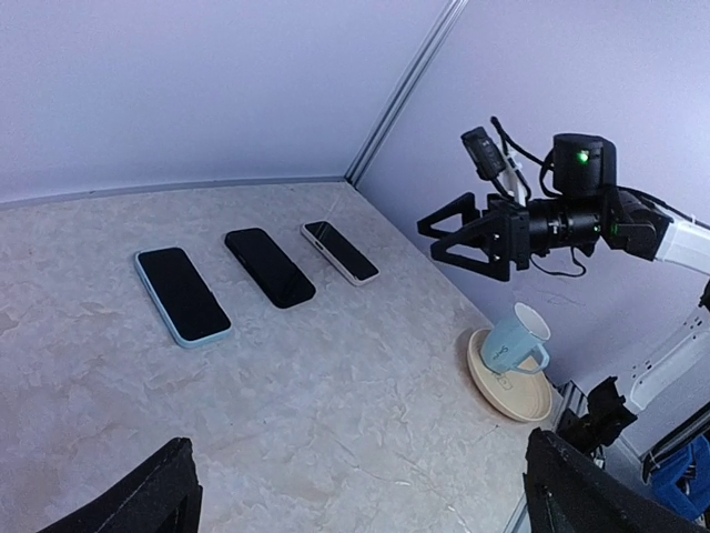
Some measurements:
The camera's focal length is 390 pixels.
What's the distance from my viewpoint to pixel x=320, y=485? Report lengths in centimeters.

35.7 centimeters

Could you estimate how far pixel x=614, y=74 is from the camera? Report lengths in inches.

23.4 inches

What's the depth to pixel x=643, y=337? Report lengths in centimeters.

65.4 centimeters

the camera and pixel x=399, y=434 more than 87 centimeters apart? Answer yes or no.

no

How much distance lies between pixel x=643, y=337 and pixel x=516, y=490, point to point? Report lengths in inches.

17.7 inches

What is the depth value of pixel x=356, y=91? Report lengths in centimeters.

78.9 centimeters

